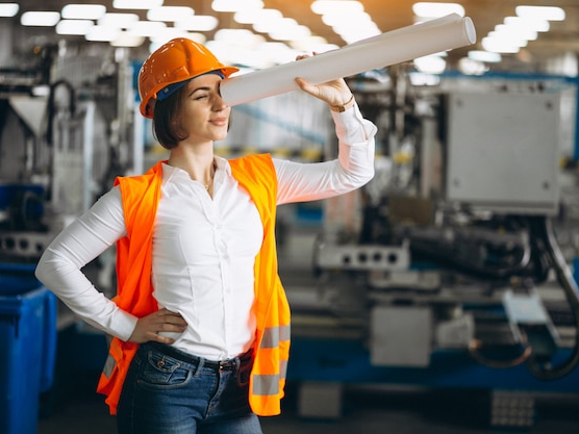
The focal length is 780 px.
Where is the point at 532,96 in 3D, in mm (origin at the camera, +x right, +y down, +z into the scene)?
(1183, -588, 3796)

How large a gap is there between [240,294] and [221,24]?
12.4 metres

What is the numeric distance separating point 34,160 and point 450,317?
249cm

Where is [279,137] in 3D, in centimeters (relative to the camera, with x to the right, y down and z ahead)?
(-17, -137, 1355)

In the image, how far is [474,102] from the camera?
151 inches

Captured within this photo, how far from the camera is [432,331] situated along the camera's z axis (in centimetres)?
410

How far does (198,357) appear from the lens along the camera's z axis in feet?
5.48

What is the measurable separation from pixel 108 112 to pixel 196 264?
2.91 metres

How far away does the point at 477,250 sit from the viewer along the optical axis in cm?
384

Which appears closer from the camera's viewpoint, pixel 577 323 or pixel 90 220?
pixel 90 220

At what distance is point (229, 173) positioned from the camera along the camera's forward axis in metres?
1.80

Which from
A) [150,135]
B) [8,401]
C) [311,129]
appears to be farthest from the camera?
[311,129]

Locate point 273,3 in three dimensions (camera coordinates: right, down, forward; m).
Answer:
(-0.25, -3.28, 11.98)

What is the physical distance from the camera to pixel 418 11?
12.9m

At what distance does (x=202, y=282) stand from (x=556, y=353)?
2.91 m

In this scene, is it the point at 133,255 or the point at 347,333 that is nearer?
the point at 133,255

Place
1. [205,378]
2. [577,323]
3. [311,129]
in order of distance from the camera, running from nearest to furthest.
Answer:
[205,378], [577,323], [311,129]

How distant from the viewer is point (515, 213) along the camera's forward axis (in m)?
3.91

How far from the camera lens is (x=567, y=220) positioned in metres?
11.0

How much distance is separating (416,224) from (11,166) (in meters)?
2.28

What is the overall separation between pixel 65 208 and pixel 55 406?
43.0 inches

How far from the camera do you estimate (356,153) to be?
180 centimetres

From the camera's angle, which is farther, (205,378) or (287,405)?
(287,405)
